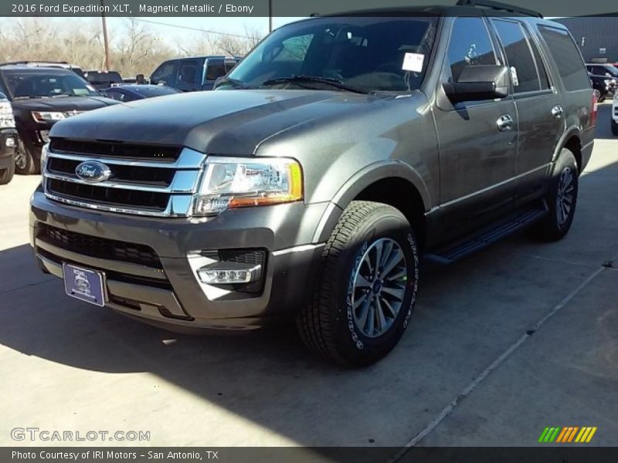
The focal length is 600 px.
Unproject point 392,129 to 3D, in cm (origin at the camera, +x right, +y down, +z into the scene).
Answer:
(45, -55, 326)

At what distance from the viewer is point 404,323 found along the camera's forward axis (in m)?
3.47

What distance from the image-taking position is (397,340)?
3428 mm

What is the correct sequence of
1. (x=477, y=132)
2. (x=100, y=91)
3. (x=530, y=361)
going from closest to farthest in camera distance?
(x=530, y=361)
(x=477, y=132)
(x=100, y=91)

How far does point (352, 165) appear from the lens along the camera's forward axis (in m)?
3.00

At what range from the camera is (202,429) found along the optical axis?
9.11 feet

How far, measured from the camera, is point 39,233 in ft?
11.1

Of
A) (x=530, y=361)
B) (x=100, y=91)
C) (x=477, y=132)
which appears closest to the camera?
(x=530, y=361)

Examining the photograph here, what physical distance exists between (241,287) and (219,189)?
0.45m

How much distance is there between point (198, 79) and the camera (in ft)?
44.4

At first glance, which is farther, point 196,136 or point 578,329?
point 578,329

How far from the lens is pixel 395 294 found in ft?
11.1

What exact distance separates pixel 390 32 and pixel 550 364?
2.25 metres

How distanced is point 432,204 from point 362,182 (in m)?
0.72

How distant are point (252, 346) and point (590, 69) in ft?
92.8

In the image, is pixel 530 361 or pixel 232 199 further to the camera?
pixel 530 361

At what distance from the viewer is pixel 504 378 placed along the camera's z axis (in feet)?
10.3

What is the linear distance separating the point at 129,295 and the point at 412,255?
5.11 ft

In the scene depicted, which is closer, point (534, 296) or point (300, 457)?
point (300, 457)

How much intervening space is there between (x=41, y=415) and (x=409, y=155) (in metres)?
2.30

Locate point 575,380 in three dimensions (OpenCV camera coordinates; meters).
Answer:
(1.37, 0.77, 3.11)

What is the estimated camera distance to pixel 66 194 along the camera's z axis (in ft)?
10.5

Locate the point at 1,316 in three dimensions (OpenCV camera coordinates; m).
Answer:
(-2.07, 0.57, 4.07)
